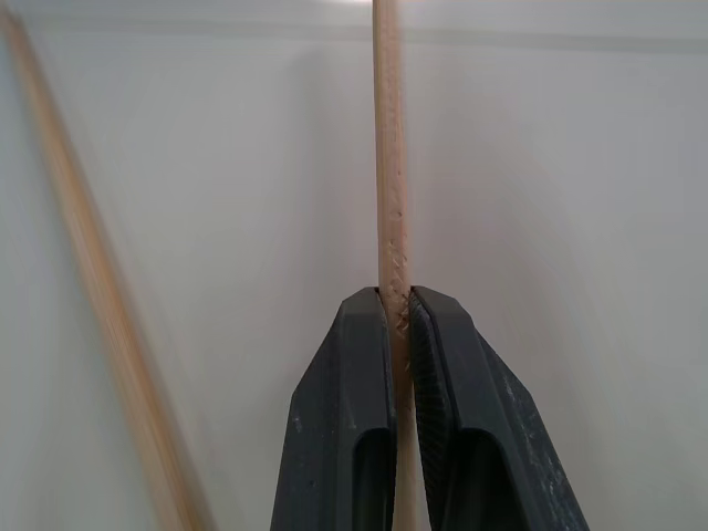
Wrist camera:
Q1. Which is farther away in this picture, the point at 456,340 or the point at 151,311?
A1. point at 151,311

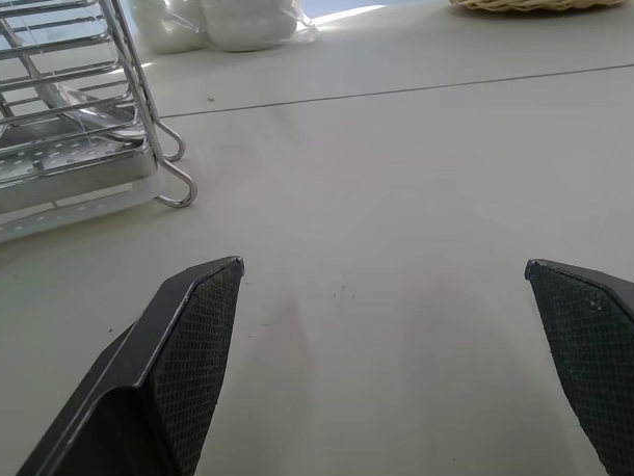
Q2. Which is farther away in this picture, the point at 226,322 or the point at 193,433?
A2. point at 226,322

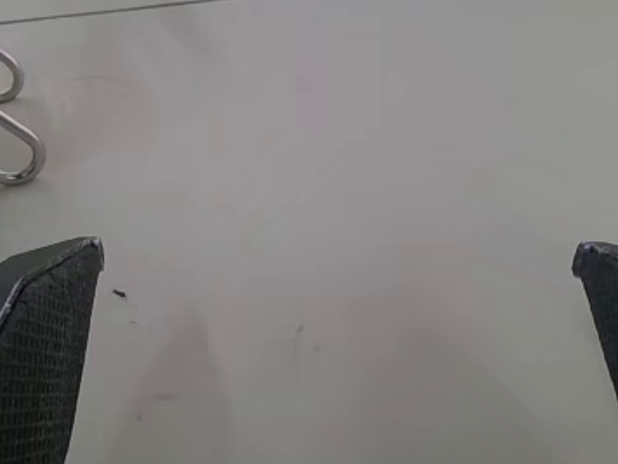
Q3. Which is farther away in this picture, the point at 84,18 or the point at 195,89?
A3. point at 84,18

